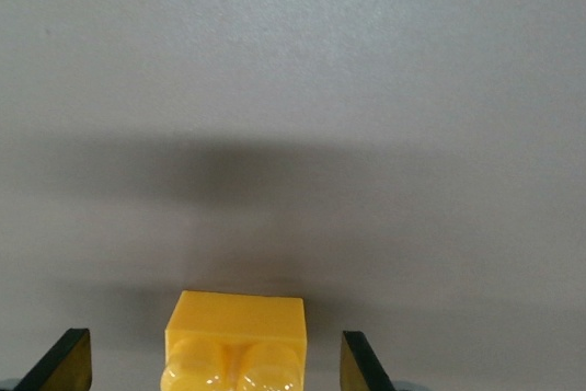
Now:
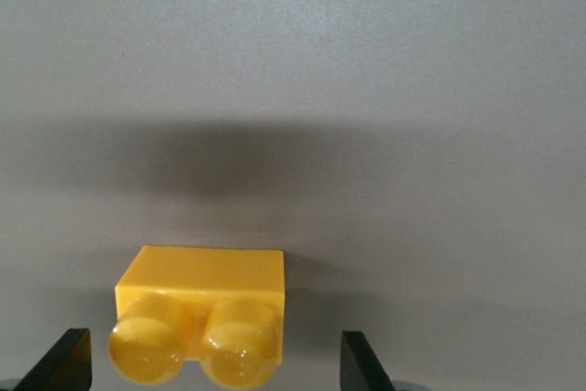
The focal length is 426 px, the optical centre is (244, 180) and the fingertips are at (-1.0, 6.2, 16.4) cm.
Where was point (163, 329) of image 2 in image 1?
[206, 368]
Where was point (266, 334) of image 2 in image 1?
[291, 373]
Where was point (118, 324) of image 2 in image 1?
[170, 364]
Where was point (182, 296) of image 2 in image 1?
[220, 339]
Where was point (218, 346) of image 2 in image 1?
[253, 385]
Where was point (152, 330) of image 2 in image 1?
[198, 369]
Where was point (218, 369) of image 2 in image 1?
out of view
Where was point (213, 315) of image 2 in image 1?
[247, 356]
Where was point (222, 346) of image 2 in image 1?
[257, 385]
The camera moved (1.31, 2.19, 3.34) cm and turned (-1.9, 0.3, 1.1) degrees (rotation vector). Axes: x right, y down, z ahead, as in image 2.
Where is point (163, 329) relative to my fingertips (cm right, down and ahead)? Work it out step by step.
Match in image 1: (206, 368)
Lens distortion: small
Without the rotation = (206, 368) rotated by (1.9, -0.3, -1.1) degrees = (208, 352)
Disparity in x = 208 - 163 = 45 px
Pixels from centre = 208 - 244 = -36 px
Depth = (focal length * move right - pixels from centre * move ahead) / disparity = (426 * 1.31 - (-36) * 3.34) / 45 = (558.06 - (-120.24)) / 45 = 678.3 / 45 = 15.1 cm
Right of the camera = (x - centre x) * depth / focal length = (163 - 244) * 15.1 / 426 = -2.9 cm
Down from the camera = (y - centre y) * depth / focal length = (329 - 180) * 15.1 / 426 = 5.3 cm
From the fingertips = (right, down, depth) - fingertips = (-2.9, 5.3, 15.1) - (-1.0, 6.2, 16.4) = (-1.9, -0.9, -1.3) cm
Is that point where the fingertips would close? maybe
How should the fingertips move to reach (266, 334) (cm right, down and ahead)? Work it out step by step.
Match in image 1: (291, 373)
Lens distortion: small
Without the rotation = (291, 373) rotated by (1.9, -0.3, -1.1) degrees = (292, 355)
Disparity in x = 292 - 266 = 26 px
Pixels from centre = 292 - 244 = 48 px
Depth = (focal length * move right - pixels from centre * move ahead) / disparity = (426 * 1.31 - 48 * 3.34) / 26 = (558.06 - 160.32) / 26 = 397.74 / 26 = 15.3 cm
Right of the camera = (x - centre x) * depth / focal length = (266 - 244) * 15.3 / 426 = 0.8 cm
Down from the camera = (y - centre y) * depth / focal length = (334 - 180) * 15.3 / 426 = 5.5 cm
From the fingertips = (right, down, depth) - fingertips = (0.8, 5.5, 15.3) - (-1.0, 6.2, 16.4) = (1.8, -0.7, -1.1) cm
Is that point where the fingertips would close? yes
